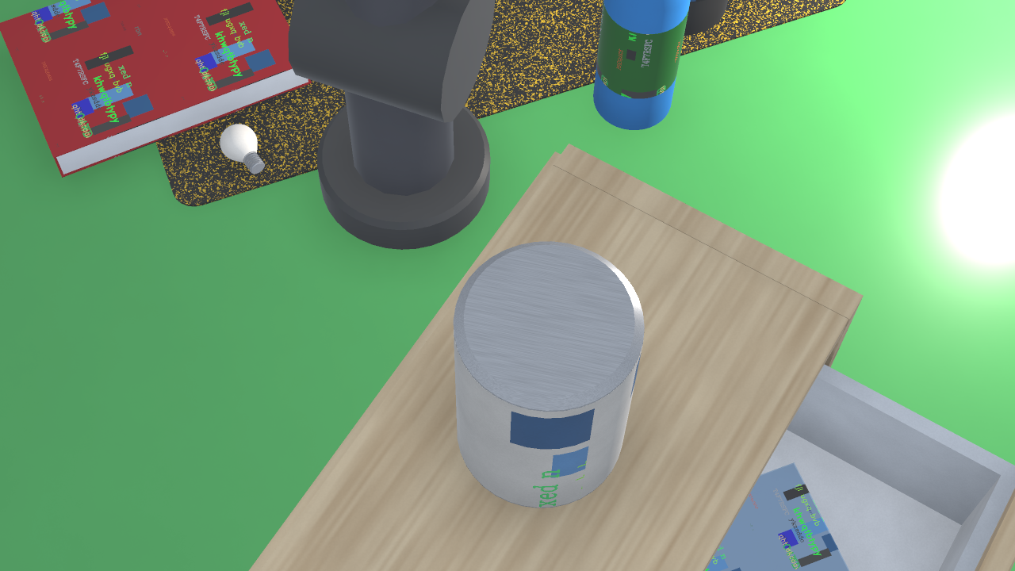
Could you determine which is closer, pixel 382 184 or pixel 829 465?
pixel 829 465

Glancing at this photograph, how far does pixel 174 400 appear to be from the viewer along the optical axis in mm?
1041

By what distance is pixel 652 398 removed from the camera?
2.273ft

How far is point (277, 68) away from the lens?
1.14m

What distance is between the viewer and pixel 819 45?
3.927 ft

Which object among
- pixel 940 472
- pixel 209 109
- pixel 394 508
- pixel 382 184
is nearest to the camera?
pixel 394 508

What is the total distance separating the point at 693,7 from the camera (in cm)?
116.8

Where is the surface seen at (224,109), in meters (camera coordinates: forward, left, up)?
(1.149, 0.213, 0.132)

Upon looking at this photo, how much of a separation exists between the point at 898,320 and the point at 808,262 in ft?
0.25

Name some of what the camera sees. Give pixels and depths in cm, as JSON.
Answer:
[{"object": "bulb", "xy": [242, 147], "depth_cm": 111.3}]

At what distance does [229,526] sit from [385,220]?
236 millimetres

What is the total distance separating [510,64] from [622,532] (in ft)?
1.94

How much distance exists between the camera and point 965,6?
121.8 centimetres

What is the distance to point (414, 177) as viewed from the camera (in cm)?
106.2

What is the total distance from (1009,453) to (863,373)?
0.11m

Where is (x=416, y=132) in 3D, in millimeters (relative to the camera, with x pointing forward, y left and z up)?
(1017, 60, 102)

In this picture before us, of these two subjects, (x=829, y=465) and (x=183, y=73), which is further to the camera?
(x=183, y=73)

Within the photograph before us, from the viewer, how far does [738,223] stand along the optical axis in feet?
3.66
